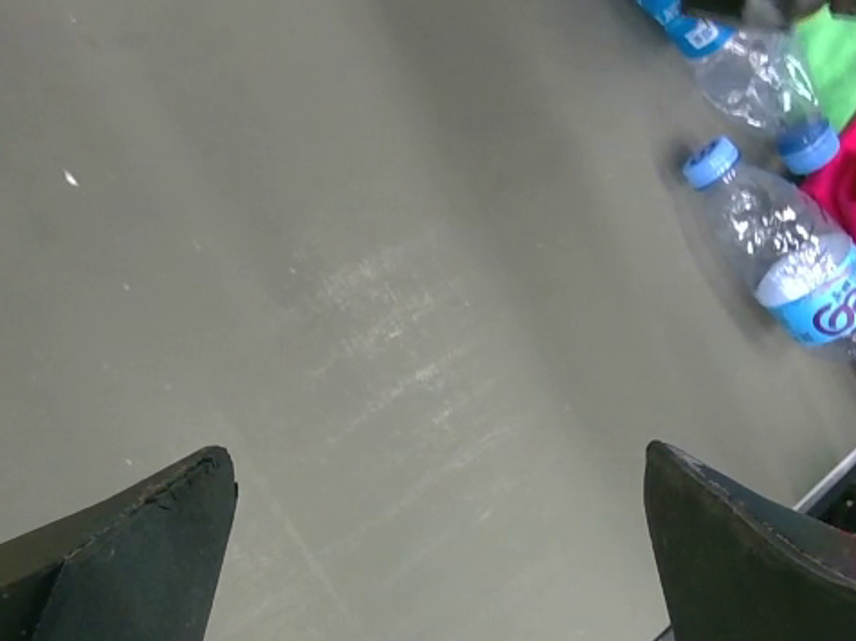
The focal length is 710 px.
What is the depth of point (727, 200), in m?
0.43
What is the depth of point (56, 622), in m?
0.08
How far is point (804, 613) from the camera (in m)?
0.08
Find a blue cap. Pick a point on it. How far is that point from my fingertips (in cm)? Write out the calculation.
Where the fingertips would meet: pixel (435, 462), depth ~ 14.9 cm
Blue cap: pixel (719, 155), depth ~ 41.6 cm
Ahead = object depth - fingertip depth = 41.6 - 14.9 = 26.7 cm
Right of the fingertips ~ 17.1 cm
Down from the fingertips ~ -14.8 cm
Distance = sqrt(ahead**2 + right**2 + down**2) = sqrt(26.7**2 + 17.1**2 + (-14.8)**2) = 35.0 cm
